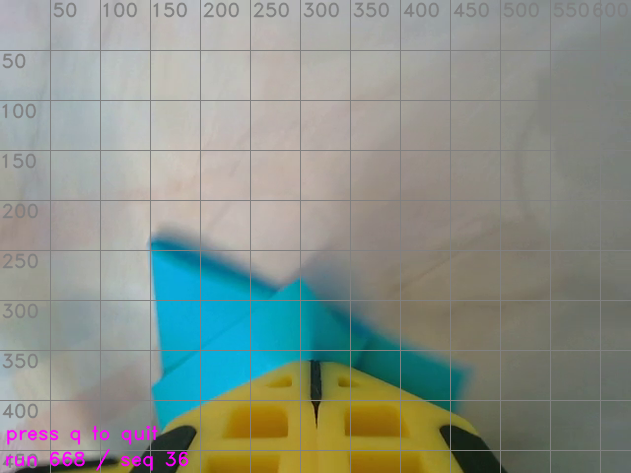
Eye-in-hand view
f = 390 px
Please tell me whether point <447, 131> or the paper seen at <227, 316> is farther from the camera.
paper seen at <227, 316>
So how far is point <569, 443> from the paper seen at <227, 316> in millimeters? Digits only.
84
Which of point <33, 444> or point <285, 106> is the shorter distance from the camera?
point <285, 106>
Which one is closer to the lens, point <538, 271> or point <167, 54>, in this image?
point <538, 271>
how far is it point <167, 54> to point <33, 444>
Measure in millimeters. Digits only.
366
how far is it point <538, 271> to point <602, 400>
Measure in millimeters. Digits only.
23
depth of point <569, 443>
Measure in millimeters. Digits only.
66
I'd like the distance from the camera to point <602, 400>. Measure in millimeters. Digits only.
61
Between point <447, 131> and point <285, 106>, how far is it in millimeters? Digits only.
35
